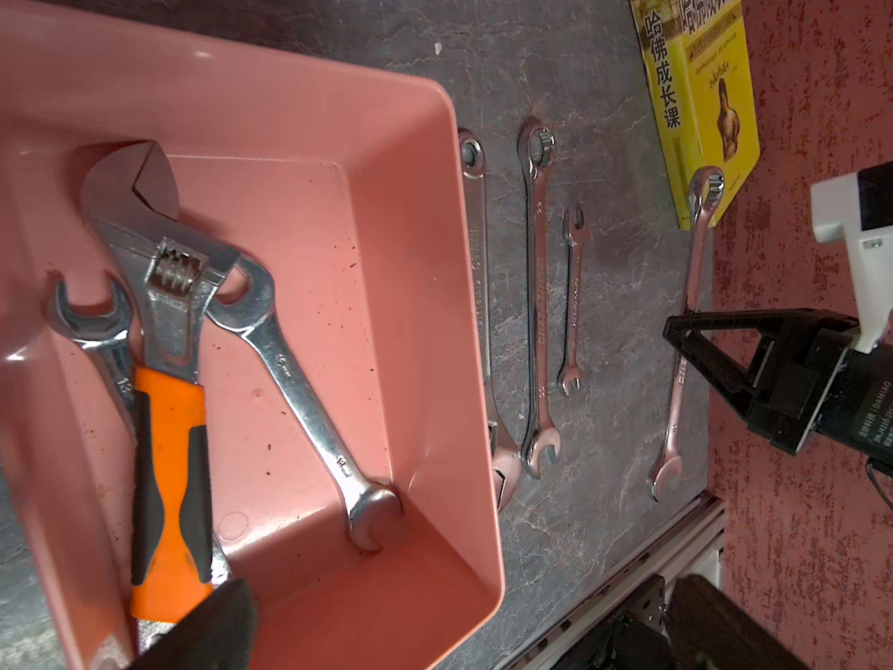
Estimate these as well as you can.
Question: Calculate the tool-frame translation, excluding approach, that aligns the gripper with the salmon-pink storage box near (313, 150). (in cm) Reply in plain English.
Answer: It's 7.4 centimetres to the left and 7.4 centimetres up in the gripper's frame.

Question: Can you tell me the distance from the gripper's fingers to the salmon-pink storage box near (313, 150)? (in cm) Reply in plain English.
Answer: 20.2 centimetres.

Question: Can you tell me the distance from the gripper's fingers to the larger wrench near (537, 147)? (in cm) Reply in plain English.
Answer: 32.7 centimetres.

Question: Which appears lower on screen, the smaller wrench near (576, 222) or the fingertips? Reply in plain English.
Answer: The fingertips are lower in the picture.

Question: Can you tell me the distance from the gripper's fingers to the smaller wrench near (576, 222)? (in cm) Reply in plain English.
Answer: 34.6 centimetres.

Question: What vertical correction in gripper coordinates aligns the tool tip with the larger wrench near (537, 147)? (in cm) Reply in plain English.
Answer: In the end effector's frame, the vertical correction needed to align with the larger wrench near (537, 147) is 6.8 centimetres up.

